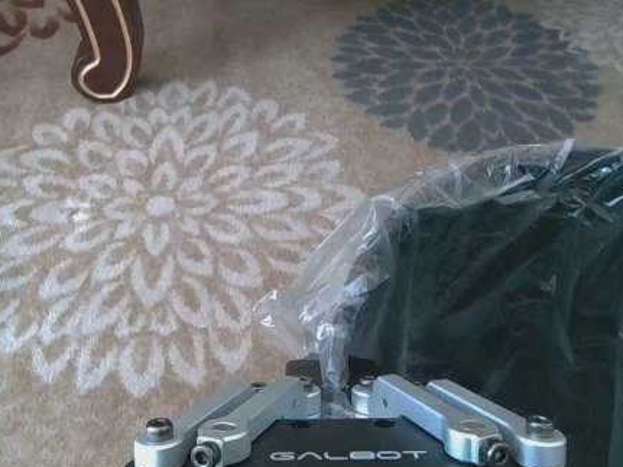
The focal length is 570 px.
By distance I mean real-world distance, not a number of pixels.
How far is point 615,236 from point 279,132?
527 mm

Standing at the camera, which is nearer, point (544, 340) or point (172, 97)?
point (544, 340)

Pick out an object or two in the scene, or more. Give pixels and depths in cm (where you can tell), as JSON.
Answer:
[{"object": "bag liner", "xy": [587, 275], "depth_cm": 23.5}, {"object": "clear plastic wrapper", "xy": [333, 282]}]

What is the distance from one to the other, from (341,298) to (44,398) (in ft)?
1.37

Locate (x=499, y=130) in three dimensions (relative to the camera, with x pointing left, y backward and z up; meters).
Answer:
(-0.240, -0.735, 0.131)

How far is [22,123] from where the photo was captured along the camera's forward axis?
2.341ft

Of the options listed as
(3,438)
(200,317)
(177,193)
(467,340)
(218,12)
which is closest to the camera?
(467,340)

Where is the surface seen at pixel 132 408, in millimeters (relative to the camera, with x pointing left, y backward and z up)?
(156, -491, -153)

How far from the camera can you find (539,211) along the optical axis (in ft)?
0.75

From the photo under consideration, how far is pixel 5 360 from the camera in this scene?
0.51 metres

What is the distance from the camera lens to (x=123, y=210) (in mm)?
631

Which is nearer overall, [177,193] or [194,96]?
[177,193]

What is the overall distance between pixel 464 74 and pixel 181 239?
46.6cm

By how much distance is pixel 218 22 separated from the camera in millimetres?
871

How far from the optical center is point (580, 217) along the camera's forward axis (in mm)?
233

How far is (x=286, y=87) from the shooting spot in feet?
2.54

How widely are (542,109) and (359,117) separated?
24.8cm

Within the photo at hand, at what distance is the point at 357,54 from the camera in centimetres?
82.8
